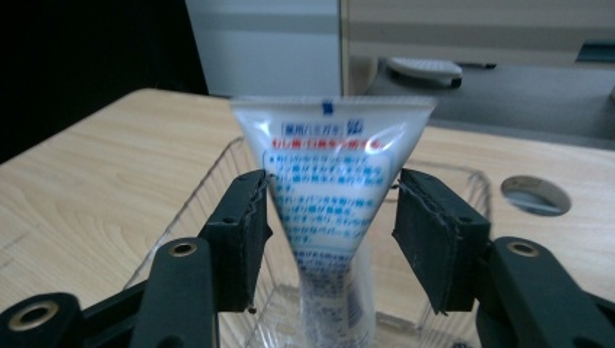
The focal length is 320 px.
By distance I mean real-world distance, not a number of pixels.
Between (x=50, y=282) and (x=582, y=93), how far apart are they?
208.2 centimetres

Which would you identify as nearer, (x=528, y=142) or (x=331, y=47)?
(x=528, y=142)

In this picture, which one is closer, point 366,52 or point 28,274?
point 28,274

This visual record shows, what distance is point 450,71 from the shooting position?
1657 millimetres

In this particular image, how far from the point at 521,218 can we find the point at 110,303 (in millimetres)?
276

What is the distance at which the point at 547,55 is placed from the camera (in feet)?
3.478

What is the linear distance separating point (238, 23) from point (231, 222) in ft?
4.576

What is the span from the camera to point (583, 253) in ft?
0.711

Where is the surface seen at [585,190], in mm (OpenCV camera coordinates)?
(233, 14, 262)

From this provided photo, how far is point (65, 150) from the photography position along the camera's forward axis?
0.386 m

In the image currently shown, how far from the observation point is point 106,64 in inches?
47.26

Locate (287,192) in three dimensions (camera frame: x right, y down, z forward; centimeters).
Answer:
(-0.6, 0.6, 9.5)

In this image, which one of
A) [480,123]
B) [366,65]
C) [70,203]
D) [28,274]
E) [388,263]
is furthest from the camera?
[366,65]

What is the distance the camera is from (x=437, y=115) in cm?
150.2

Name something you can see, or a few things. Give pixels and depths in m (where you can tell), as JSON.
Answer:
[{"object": "white toothpaste tube", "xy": [329, 196], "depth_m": 0.092}, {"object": "clear ribbed plastic container", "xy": [211, 189]}]

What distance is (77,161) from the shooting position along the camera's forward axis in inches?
14.26

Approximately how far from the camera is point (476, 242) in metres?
0.068

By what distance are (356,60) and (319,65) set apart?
0.701 ft
